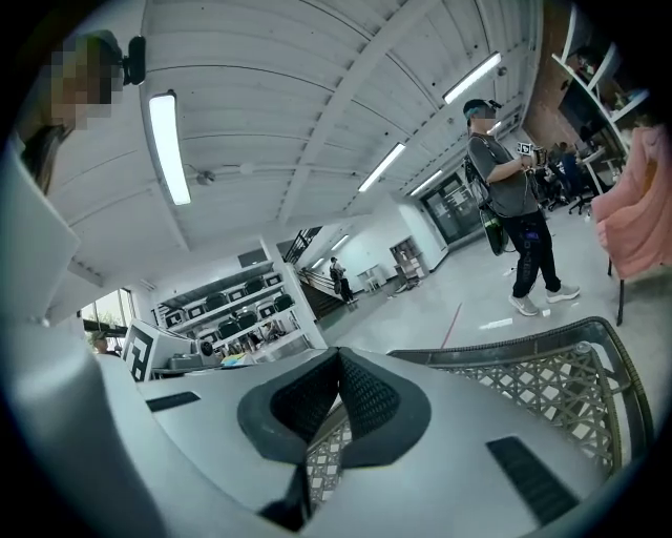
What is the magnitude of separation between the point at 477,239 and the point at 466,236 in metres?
0.396

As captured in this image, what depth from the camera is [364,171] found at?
320.8 cm

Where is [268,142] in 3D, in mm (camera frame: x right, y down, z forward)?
(-924, -1663, 1648)

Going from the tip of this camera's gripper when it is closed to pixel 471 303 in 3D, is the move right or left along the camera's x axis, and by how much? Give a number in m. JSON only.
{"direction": "right", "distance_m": 1.709}

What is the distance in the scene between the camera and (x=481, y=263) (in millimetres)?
2624

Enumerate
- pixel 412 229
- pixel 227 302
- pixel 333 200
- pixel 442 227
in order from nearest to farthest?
pixel 227 302 → pixel 333 200 → pixel 412 229 → pixel 442 227

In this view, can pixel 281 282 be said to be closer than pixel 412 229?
Yes

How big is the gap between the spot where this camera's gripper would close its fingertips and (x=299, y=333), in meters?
2.899

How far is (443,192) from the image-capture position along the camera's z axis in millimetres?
4787

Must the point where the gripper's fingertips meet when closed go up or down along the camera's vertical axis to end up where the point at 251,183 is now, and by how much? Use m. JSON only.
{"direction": "up", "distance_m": 1.419}

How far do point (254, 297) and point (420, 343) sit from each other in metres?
2.432

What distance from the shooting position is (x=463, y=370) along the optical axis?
0.288 metres

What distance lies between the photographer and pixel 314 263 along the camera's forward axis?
533.3 cm

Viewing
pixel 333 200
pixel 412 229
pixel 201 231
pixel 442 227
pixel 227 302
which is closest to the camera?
pixel 227 302

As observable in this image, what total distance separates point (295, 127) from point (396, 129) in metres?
1.923

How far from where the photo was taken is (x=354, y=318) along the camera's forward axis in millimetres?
3813

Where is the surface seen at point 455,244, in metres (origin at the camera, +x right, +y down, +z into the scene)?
(4.253, -0.907, 4.996)

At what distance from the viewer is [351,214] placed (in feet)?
15.666

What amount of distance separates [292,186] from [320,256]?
285.2 centimetres

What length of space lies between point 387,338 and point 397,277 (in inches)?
117.75

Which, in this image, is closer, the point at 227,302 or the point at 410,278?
the point at 227,302

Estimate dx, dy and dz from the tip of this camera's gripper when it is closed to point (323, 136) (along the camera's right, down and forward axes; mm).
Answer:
(-190, -1822, 1631)

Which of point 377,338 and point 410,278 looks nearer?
point 377,338

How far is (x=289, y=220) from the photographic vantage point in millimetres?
3625

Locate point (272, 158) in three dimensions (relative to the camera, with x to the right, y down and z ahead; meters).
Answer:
(-0.961, -1.611, 1.925)

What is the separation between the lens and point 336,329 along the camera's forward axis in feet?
11.564

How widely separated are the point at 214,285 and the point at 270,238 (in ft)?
4.955
